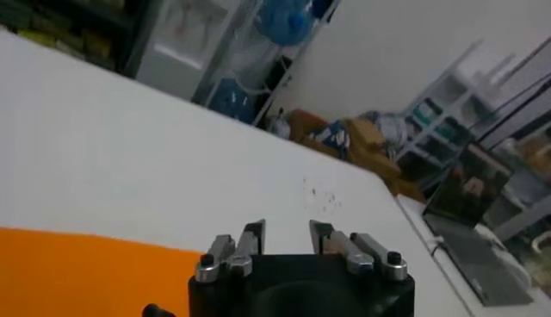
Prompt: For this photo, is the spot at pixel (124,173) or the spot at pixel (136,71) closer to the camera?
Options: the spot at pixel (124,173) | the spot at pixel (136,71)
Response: the spot at pixel (124,173)

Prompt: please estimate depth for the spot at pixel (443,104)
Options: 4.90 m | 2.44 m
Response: 2.44 m

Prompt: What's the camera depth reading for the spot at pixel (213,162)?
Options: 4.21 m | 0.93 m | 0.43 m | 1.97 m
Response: 0.43 m

